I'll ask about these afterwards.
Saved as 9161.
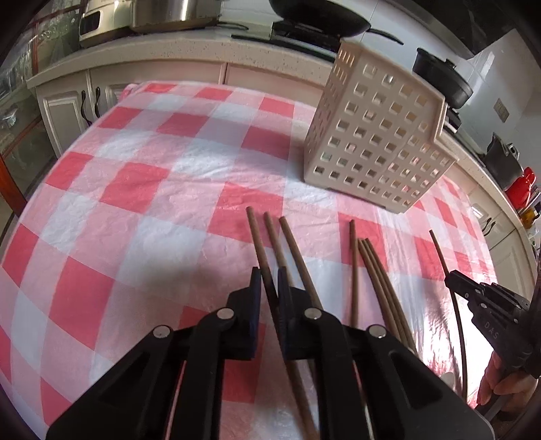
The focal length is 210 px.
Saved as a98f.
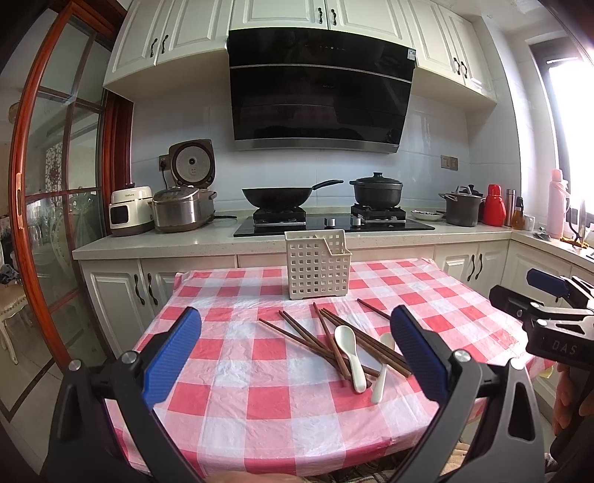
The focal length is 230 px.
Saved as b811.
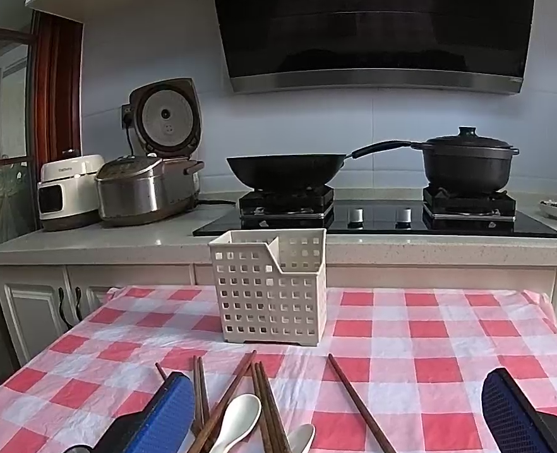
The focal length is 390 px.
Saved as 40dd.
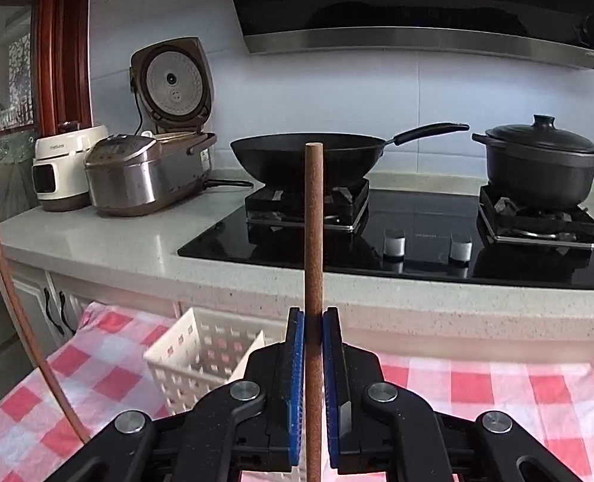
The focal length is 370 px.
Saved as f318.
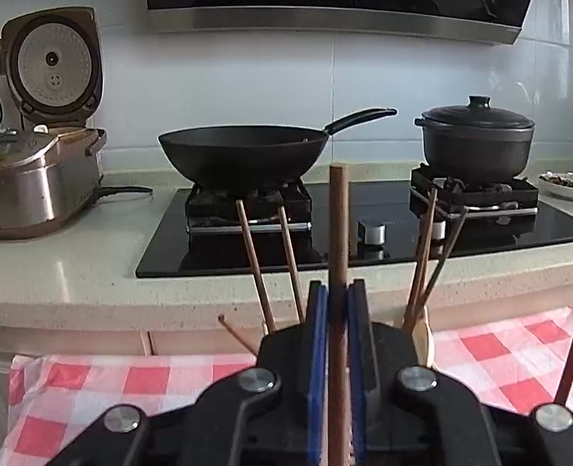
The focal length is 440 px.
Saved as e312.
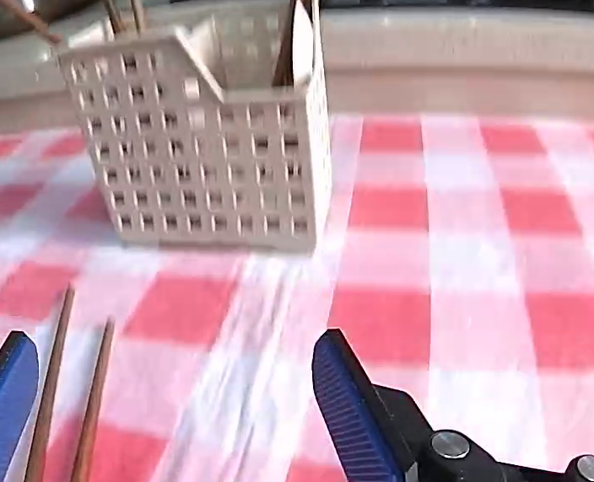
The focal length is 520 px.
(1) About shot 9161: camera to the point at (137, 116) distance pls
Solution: Close to 0.224 m.
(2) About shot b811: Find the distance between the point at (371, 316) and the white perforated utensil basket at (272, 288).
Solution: Just about 0.185 m.
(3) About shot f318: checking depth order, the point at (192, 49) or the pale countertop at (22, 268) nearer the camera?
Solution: The closer one is the pale countertop at (22, 268).
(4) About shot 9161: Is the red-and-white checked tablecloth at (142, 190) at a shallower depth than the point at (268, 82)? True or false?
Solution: True.
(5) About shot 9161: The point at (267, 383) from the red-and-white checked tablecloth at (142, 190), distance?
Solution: They're about 0.183 m apart.
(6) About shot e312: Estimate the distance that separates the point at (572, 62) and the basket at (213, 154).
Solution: My estimate is 0.349 m.
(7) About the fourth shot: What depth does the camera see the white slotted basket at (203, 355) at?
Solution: Roughly 0.351 m from the viewpoint.
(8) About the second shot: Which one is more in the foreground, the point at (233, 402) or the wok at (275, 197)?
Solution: That's the point at (233, 402).
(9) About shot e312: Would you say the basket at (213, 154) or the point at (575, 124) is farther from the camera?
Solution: My answer is the point at (575, 124).
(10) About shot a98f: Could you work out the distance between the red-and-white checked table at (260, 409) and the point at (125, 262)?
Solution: Approximately 0.765 m.
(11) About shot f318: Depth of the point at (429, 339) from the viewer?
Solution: I'd estimate 0.367 m.
